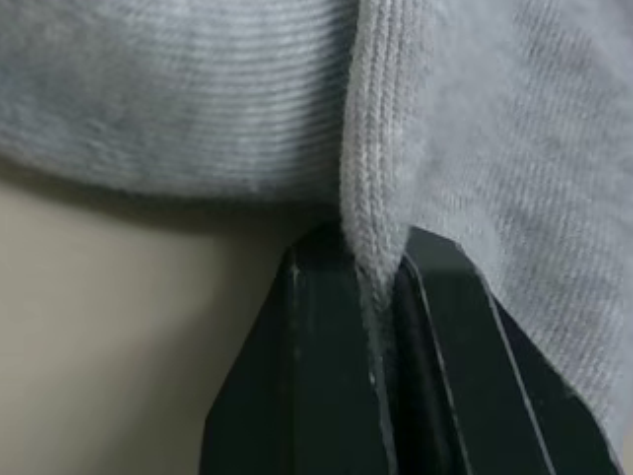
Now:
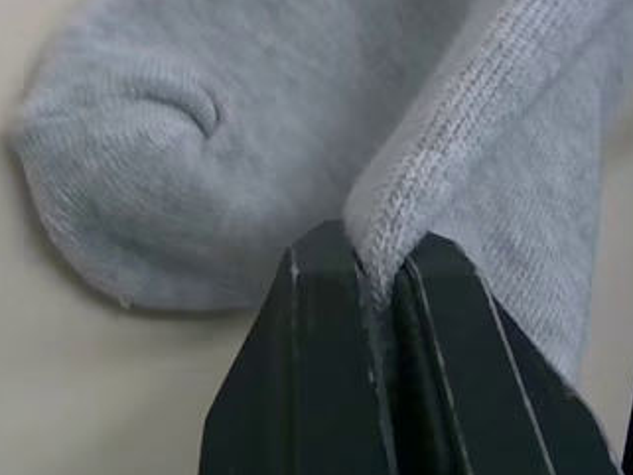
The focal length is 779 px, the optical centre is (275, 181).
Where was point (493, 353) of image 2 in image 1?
on the gripper
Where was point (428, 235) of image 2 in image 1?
on the gripper
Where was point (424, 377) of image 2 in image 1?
on the gripper
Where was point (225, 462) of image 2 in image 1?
on the gripper
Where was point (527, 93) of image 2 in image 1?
moved
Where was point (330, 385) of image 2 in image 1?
on the gripper
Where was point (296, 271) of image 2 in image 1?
on the gripper
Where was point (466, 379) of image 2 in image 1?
on the gripper
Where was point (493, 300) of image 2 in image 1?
on the gripper
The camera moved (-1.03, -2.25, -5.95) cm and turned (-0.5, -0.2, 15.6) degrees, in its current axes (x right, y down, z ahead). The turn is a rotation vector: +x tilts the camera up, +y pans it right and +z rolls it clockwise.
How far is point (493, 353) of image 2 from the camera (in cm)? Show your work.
Match in image 1: it moves with the camera, so can't triangulate
Estimated depth: about 6.8 cm
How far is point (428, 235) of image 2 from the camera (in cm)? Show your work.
Match in image 1: it moves with the camera, so can't triangulate
Estimated depth: about 8.2 cm
